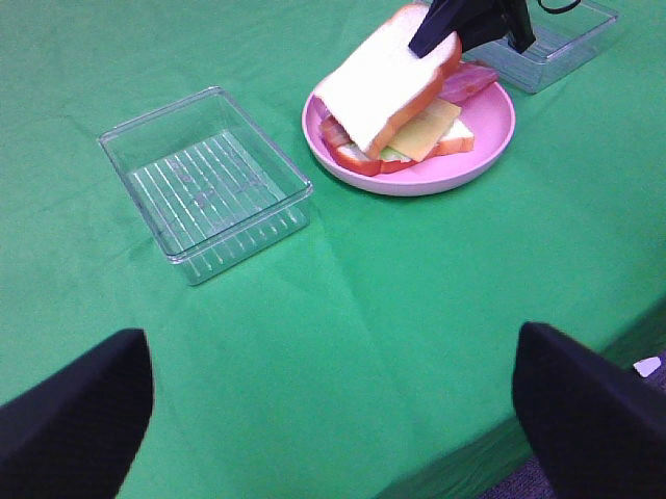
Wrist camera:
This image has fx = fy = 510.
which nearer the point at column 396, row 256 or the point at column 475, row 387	the point at column 475, row 387
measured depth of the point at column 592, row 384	91 millimetres
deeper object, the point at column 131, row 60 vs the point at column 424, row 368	the point at column 131, row 60
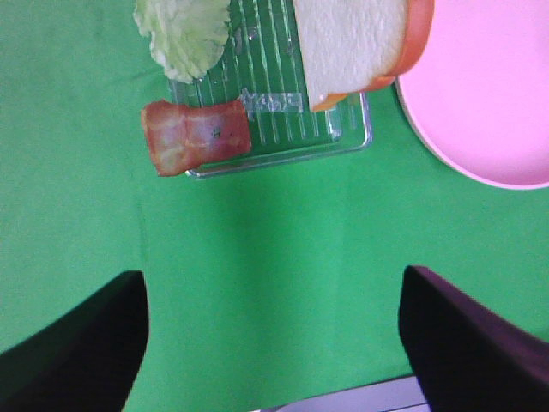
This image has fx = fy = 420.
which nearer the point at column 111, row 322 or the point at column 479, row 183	the point at column 111, row 322
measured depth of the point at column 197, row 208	339 millimetres
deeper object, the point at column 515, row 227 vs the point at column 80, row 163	the point at column 515, row 227
